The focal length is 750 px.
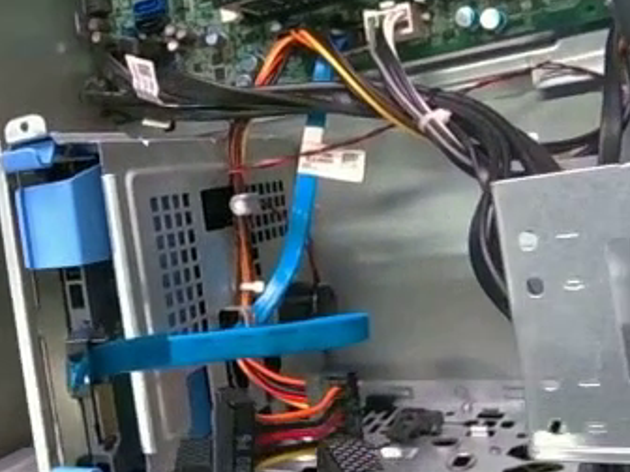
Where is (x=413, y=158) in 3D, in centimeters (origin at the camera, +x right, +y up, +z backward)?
(4.3, 3.5, -33.8)

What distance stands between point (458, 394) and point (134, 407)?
0.16 meters

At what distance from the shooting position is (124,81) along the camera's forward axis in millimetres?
296

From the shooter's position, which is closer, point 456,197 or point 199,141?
point 199,141

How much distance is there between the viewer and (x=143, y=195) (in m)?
0.24

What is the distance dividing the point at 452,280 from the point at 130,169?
0.532 feet

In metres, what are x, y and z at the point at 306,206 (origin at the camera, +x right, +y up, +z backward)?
(-0.004, 0.011, -0.287)

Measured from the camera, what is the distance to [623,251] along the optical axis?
157mm

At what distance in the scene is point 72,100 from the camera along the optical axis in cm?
35.0

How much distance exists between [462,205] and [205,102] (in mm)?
123

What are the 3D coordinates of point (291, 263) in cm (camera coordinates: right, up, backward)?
(-1.0, -1.0, -29.2)

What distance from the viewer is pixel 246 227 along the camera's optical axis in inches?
11.52

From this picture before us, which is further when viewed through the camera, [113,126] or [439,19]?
[113,126]

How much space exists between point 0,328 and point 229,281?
0.10 m

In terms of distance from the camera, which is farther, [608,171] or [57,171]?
[57,171]

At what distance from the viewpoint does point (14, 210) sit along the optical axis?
0.765 feet

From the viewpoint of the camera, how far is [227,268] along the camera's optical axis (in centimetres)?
28.6

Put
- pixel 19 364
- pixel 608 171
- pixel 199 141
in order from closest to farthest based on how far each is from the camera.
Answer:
pixel 608 171
pixel 199 141
pixel 19 364

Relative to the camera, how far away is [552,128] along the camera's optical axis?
31.5cm

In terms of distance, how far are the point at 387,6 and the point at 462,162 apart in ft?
0.26

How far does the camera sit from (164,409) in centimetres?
24.0

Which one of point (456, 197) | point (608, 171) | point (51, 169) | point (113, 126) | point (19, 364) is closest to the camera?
point (608, 171)

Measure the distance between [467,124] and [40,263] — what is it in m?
0.15
